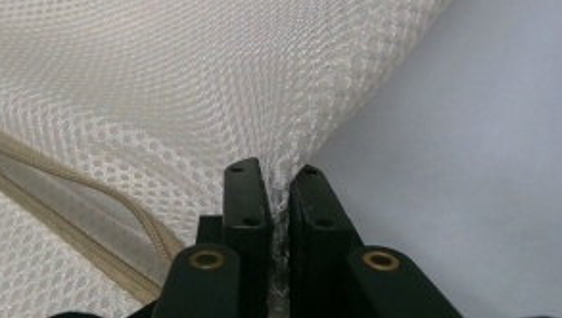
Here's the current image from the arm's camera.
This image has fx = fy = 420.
How far does pixel (532,163) sit from pixel (313,276) (millimetres)? Number only.
104

How far does pixel (277,64) sit from pixel (269,163) (millimetres)? Number only.
64

How far does pixel (348,77) sit from pixel (304,290) (millimetres)? Number only.
68

What distance separates pixel (532,163) from the camera (millimetres)? Number only.
146

Say the depth of pixel (277,64). Report lengths in millimetres. Number only.
160

